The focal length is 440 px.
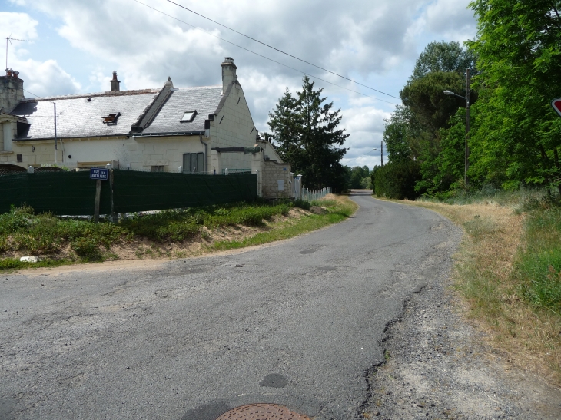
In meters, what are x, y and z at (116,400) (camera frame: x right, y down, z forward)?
(-1.39, 1.61, 3.73)

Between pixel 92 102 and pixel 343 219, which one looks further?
pixel 92 102

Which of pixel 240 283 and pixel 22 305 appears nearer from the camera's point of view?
pixel 22 305

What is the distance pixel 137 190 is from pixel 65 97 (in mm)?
17658

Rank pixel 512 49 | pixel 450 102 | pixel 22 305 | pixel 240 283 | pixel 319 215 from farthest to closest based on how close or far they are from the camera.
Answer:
pixel 450 102, pixel 319 215, pixel 512 49, pixel 240 283, pixel 22 305

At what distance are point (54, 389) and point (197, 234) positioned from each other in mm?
9643

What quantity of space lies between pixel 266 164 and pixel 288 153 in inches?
1262

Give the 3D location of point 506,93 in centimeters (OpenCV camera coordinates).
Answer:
(794, -410, 1549)

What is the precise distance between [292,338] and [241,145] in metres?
21.7

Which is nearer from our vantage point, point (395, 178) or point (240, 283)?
point (240, 283)

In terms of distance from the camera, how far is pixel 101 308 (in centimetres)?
643

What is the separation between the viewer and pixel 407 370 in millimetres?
4352

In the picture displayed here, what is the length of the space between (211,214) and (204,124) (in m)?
7.75

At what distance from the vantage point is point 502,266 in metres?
8.35

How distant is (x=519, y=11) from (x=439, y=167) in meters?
28.0

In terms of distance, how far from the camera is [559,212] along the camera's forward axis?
12898 mm

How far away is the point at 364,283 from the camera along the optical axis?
7852mm

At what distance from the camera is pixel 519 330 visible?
5.20 m

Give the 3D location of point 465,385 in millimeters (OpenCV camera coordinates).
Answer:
(1676, 1596, 4004)

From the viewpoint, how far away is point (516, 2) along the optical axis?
46.1 ft

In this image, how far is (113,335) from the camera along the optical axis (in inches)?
205

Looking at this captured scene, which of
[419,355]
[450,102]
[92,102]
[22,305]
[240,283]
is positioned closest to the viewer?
[419,355]

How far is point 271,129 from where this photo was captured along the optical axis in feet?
192
